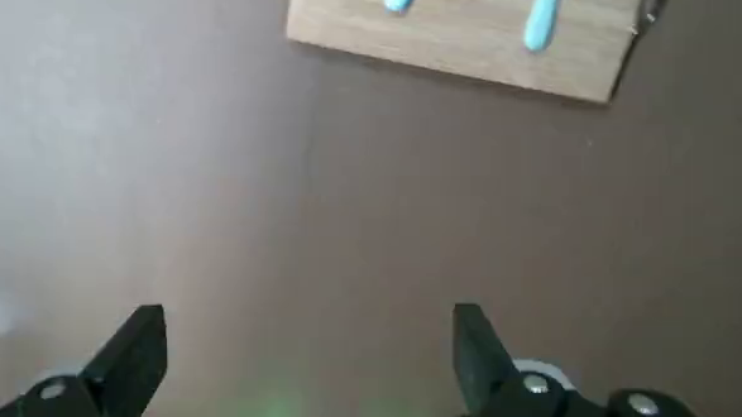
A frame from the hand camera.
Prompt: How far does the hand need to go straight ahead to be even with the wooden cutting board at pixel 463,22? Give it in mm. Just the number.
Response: 338

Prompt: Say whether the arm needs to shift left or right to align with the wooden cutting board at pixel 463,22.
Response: right

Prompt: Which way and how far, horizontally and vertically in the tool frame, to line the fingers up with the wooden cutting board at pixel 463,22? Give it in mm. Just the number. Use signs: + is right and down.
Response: [127, -129]

